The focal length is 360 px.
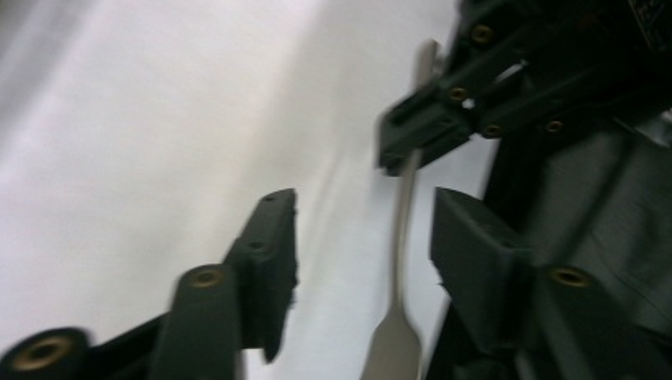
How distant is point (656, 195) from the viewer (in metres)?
0.23

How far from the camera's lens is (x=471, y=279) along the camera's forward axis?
0.08 metres

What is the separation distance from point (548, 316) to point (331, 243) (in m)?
0.13

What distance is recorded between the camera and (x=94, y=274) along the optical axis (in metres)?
0.16

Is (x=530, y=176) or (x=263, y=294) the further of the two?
(x=530, y=176)

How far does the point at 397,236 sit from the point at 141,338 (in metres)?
0.14

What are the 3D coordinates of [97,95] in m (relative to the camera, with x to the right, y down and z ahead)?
(-0.116, -0.046, 0.172)

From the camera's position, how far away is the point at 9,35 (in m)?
0.17

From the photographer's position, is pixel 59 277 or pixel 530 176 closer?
pixel 59 277

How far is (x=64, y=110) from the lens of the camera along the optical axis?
16.9cm

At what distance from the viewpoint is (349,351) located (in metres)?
0.17

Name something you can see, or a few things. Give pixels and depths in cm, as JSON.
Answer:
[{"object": "metal fork", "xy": [397, 339], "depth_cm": 17.4}]

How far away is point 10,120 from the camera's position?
0.16 metres

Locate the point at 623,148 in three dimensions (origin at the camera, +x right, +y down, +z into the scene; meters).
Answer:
(0.197, -0.029, 0.241)

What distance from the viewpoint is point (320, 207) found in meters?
0.18

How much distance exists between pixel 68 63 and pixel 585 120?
9.01 inches

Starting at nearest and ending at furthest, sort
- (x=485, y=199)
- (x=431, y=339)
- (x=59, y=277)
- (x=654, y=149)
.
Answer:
(x=59, y=277), (x=431, y=339), (x=485, y=199), (x=654, y=149)

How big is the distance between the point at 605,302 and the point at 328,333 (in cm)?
13.4
